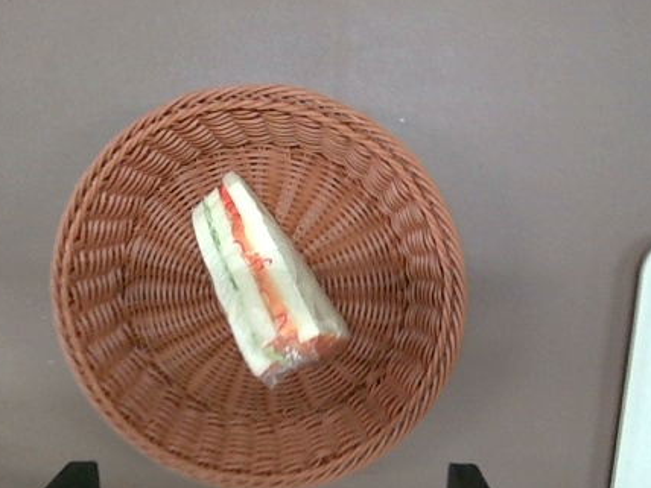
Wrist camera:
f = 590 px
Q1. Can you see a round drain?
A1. nope

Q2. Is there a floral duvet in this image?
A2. nope

